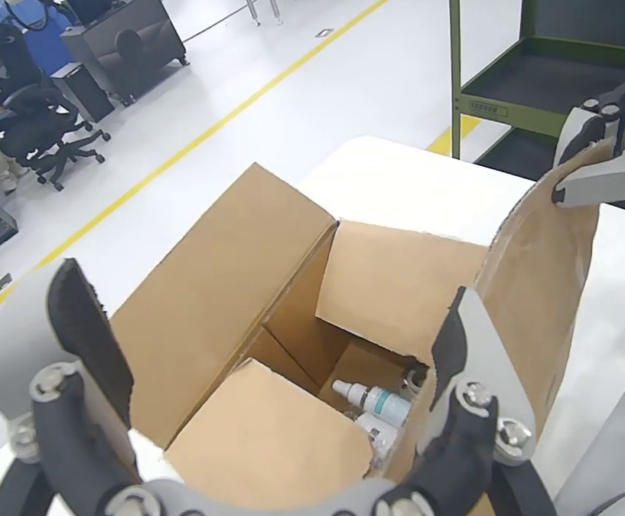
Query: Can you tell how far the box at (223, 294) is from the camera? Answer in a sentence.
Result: The camera sees the box at (223, 294) at a depth of 0.37 meters.
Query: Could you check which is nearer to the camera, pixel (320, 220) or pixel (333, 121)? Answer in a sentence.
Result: Comparing pixel (320, 220) and pixel (333, 121), the smaller distance from the camera belongs to pixel (320, 220).
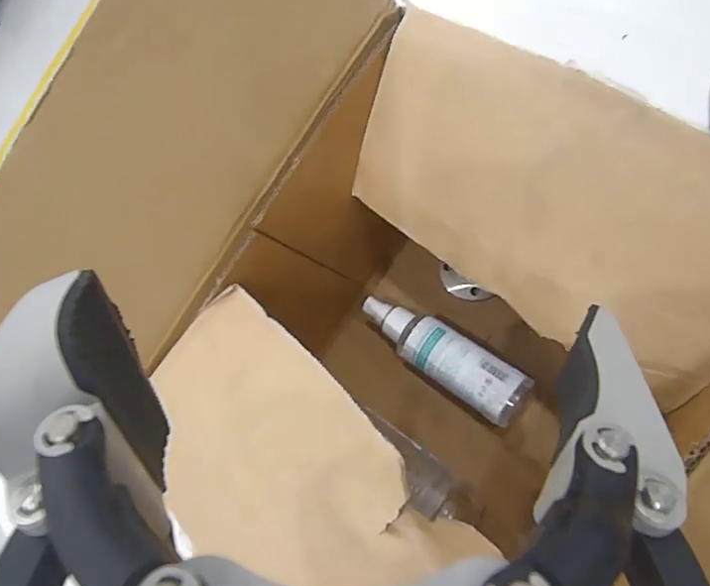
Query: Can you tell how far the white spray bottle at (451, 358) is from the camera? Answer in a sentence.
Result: The camera sees the white spray bottle at (451, 358) at a depth of 0.32 meters.
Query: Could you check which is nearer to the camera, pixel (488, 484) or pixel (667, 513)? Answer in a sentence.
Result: Comparing pixel (488, 484) and pixel (667, 513), the smaller distance from the camera belongs to pixel (667, 513).
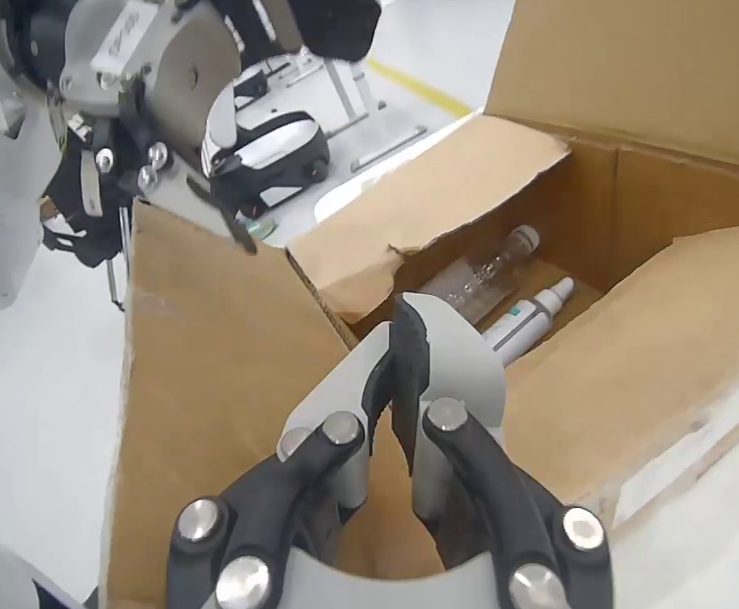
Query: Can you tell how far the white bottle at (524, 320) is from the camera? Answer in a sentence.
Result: The camera sees the white bottle at (524, 320) at a depth of 0.35 meters.
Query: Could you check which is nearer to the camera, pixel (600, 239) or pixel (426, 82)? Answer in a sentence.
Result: Comparing pixel (600, 239) and pixel (426, 82), the smaller distance from the camera belongs to pixel (600, 239).
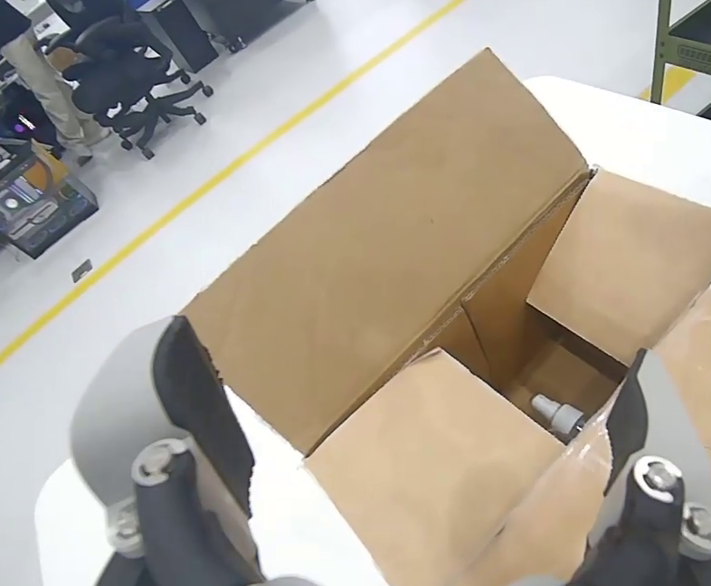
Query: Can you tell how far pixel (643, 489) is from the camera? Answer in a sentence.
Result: The camera sees pixel (643, 489) at a depth of 0.07 meters.
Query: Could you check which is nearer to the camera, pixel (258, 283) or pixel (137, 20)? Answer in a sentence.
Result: Comparing pixel (258, 283) and pixel (137, 20), the smaller distance from the camera belongs to pixel (258, 283).
